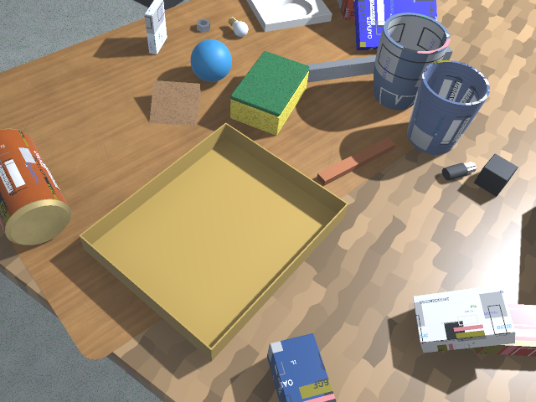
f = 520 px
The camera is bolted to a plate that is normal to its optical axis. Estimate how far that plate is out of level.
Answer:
37°
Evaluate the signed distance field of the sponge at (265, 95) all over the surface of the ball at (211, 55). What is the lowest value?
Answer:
0.032 m
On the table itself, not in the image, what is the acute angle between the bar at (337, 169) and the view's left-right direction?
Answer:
35°
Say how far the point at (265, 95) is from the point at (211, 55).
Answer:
0.095 m
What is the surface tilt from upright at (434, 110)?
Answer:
4°
